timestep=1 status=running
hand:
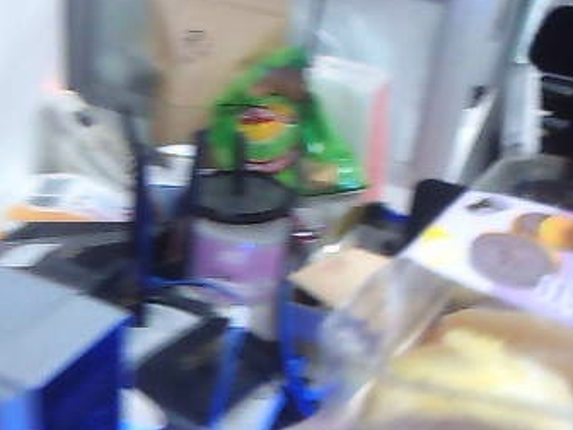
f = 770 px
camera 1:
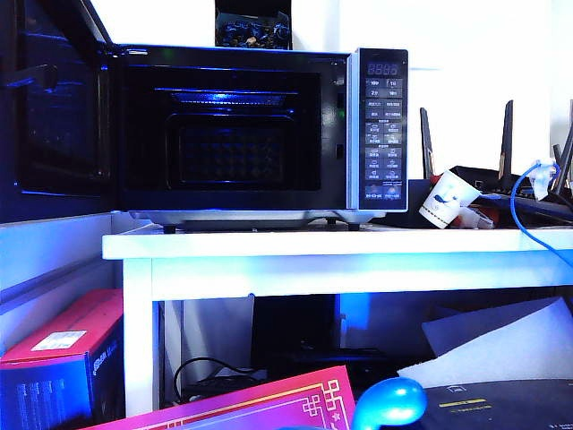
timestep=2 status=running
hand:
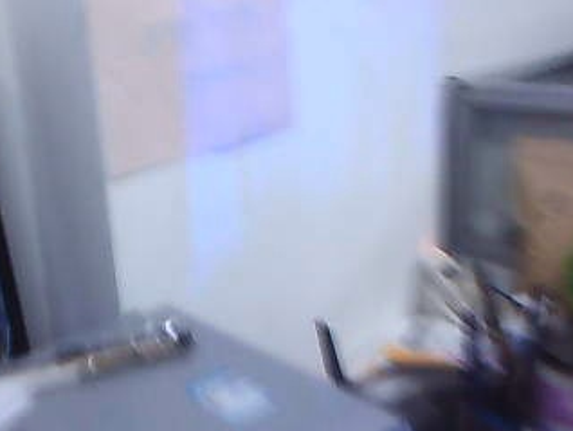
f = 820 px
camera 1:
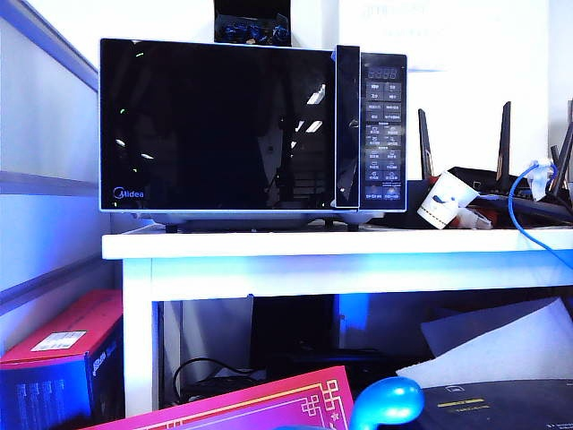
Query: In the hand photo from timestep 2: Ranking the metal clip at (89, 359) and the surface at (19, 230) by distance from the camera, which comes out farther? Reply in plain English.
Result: Between the metal clip at (89, 359) and the surface at (19, 230), the one lying at greater depth is the surface at (19, 230).
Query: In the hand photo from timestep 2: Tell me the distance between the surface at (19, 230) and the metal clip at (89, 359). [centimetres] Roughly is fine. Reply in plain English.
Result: distance from the surface at (19, 230) to the metal clip at (89, 359) is roughly 39 centimetres
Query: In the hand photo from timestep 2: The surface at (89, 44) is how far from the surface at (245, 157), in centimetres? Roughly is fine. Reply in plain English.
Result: Going straight from the surface at (245, 157) to the surface at (89, 44) covers 26 centimetres.
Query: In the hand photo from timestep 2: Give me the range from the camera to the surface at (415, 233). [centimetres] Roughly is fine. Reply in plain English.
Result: Measured from the camera, the surface at (415, 233) is 131 centimetres away.
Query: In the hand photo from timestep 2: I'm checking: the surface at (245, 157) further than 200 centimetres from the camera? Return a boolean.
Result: false
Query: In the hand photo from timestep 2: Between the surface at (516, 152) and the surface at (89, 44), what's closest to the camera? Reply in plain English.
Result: When the surface at (516, 152) and the surface at (89, 44) are compared by distance to the camera, the closer is the surface at (89, 44).
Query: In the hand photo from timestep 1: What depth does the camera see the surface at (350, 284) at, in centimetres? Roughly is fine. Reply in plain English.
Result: Seen from the camera, the surface at (350, 284) lies at a depth of 84 centimetres.
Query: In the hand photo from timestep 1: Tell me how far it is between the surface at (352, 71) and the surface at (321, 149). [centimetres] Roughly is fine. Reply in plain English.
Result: A straight line from the surface at (352, 71) to the surface at (321, 149) would be 13 centimetres long.
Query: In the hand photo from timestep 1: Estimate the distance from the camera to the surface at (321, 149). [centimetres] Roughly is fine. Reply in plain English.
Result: The depth of the surface at (321, 149) is 101 centimetres.
